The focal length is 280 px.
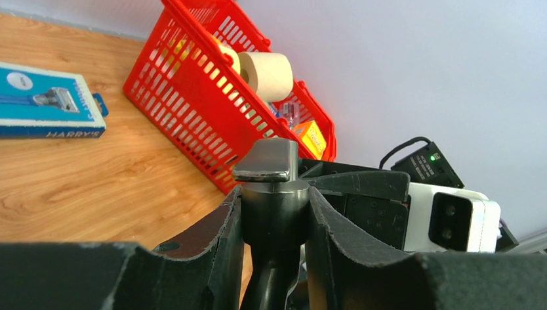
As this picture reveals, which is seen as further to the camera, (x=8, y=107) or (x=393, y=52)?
(x=393, y=52)

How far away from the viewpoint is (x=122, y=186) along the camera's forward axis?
47.9 centimetres

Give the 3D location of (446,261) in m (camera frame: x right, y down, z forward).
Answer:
(0.021, 0.013, 0.033)

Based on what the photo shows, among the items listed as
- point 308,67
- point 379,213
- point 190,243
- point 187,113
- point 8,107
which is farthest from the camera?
point 308,67

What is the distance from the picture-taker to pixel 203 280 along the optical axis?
0.198ft

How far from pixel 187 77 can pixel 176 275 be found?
0.532 metres

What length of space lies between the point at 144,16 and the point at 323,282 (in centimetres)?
82.3

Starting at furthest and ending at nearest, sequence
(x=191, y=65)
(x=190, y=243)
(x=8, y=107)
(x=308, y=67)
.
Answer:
(x=308, y=67) → (x=191, y=65) → (x=8, y=107) → (x=190, y=243)

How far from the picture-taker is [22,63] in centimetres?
46.8

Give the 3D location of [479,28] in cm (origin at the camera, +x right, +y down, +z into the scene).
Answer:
(48.3, -29.6, 65.2)

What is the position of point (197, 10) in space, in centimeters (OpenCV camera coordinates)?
(-16.4, -31.2, 61.7)

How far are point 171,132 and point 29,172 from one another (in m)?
0.261

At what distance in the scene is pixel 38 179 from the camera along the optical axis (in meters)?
0.389

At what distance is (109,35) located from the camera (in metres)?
0.673

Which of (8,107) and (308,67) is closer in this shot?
(8,107)

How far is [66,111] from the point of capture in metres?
0.445

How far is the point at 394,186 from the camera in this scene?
0.218m

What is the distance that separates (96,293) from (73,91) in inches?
21.83

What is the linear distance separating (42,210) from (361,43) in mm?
758

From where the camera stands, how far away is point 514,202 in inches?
27.37

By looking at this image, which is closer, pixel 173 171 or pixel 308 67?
pixel 173 171

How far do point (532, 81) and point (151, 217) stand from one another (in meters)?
0.863

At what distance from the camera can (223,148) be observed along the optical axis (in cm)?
59.3
